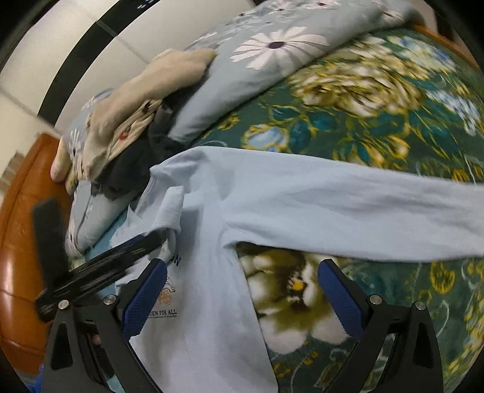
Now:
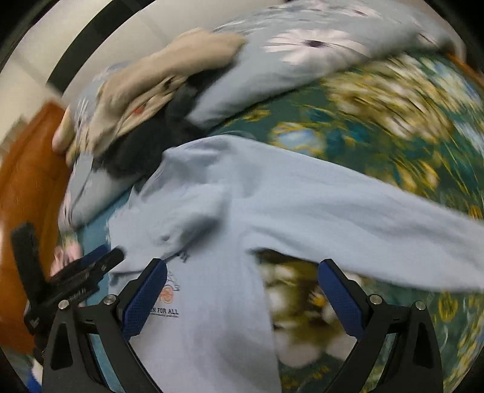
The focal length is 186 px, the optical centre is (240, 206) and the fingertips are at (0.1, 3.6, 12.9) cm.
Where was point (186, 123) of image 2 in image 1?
[167, 141]
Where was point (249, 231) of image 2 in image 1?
[227, 228]
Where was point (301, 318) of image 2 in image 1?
[283, 304]
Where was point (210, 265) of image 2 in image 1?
[197, 264]
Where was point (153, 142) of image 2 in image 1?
[141, 162]
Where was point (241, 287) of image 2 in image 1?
[225, 281]
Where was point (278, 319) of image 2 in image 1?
[260, 306]
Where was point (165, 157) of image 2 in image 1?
[151, 175]
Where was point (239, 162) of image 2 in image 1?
[214, 169]
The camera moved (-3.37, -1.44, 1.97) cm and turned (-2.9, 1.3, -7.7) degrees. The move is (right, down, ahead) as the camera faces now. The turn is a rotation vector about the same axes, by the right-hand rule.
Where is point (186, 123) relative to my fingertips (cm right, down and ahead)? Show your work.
Same point in image 1: (167, 141)
Lens distortion: too large to triangulate
Depth ≈ 26.9 cm
Right of the camera ≈ -8.7 cm
Down from the camera ≈ -13.4 cm
Offset = (right, down, depth) − fingertips = (-8.7, -13.4, 26.9) − (0.1, 3.6, 12.9) = (-8.8, -17.0, 14.0) cm
If I closed now, would that point be between the fingertips? no
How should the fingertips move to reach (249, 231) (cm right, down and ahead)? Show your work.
Same point in image 1: (227, 228)
Lens distortion: small
Without the rotation = (227, 228) rotated by (2.9, -1.3, 7.7) degrees = (221, 216)
Parallax in x = 221 − 249 = -28 px
Pixels from centre = 221 − 240 = -19 px
Depth = (focal length × move right − pixels from centre × move ahead) ÷ parallax = (186 × (-3.37) − (-19) × 1.97) ÷ (-28) = (-626.82 − (-37.43)) ÷ (-28) = -589.39 ÷ (-28) = 21.0 cm
Right of the camera = (x − centre x) × depth ÷ focal length = (249 − 240) × 21.0 ÷ 186 = 1.0 cm
Down from the camera = (y − centre y) × depth ÷ focal length = (231 − 206) × 21.0 ÷ 186 = 2.8 cm
Offset = (right, down, depth) − fingertips = (1.0, 2.8, 21.0) − (0.1, 3.6, 12.9) = (0.9, -0.8, 8.1) cm
If I closed now, would that point be between the fingertips? no
